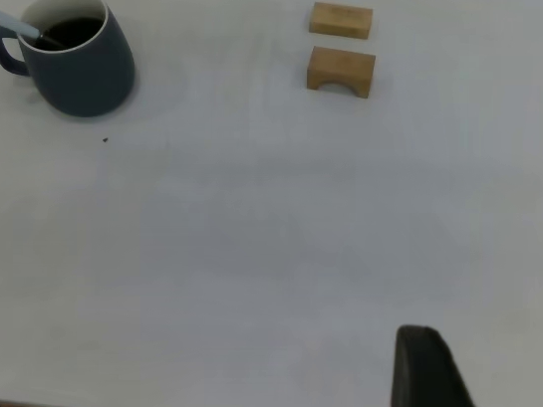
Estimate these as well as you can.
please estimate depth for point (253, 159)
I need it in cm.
54.3 cm
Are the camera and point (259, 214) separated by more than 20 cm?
yes
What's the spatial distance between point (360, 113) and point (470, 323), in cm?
21.2 cm
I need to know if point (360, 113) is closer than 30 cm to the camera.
no
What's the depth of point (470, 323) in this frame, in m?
0.467 m
